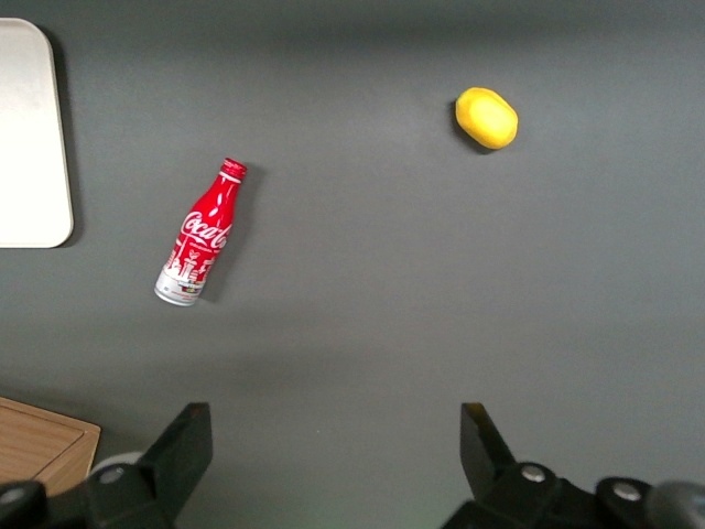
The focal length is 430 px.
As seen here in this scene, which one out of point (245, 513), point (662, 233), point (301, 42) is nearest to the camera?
point (301, 42)

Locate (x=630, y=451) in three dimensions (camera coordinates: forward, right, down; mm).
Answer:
(642, 417, 285)

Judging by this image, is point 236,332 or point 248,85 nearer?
point 248,85

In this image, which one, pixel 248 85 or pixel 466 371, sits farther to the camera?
pixel 466 371

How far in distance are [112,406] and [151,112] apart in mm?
411

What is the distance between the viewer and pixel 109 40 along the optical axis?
511mm

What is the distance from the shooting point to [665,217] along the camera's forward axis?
575 mm

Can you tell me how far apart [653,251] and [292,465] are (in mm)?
600

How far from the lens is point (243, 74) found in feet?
1.718

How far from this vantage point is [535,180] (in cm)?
55.9

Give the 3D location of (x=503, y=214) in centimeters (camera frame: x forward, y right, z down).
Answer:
(56.6, 19.6, -6.8)

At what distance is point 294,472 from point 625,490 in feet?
2.032

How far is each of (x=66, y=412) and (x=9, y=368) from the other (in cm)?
9.8

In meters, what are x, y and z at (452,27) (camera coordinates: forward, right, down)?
(0.522, 0.117, -0.295)

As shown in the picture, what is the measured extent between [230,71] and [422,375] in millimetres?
477

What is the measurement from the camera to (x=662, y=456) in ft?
2.118

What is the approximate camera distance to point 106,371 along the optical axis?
593 mm

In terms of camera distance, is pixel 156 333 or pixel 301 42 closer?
pixel 301 42

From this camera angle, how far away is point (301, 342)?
591 millimetres

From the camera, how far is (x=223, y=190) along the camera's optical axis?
51.4cm

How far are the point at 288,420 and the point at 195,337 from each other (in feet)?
0.582

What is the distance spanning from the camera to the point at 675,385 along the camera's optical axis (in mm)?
624

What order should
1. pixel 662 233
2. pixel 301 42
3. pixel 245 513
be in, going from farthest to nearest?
pixel 245 513 > pixel 662 233 > pixel 301 42
